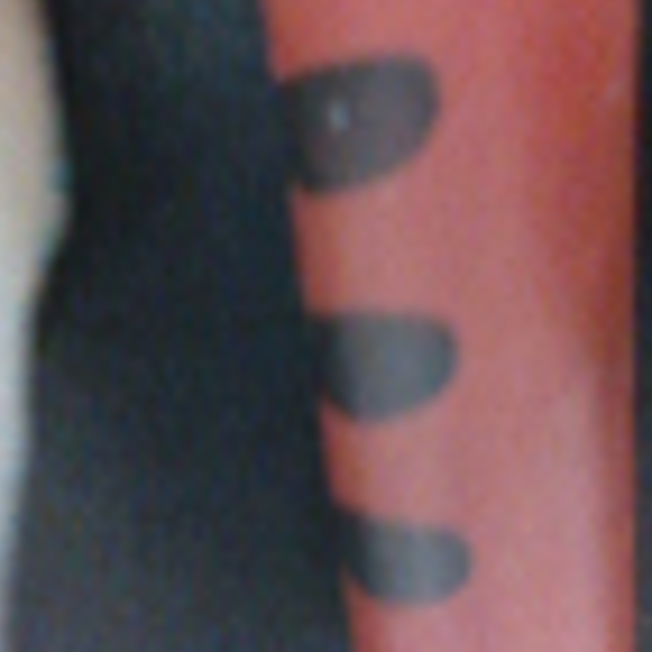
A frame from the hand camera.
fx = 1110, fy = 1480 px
Which one's further back, pixel (x=87, y=59) or pixel (x=307, y=638)? -> pixel (x=307, y=638)
Could you work out the distance between pixel (x=307, y=638) and pixel (x=298, y=482)? -> about 1.3 cm
Distance from pixel (x=87, y=59) to pixel (x=151, y=32)? -> about 0.5 cm
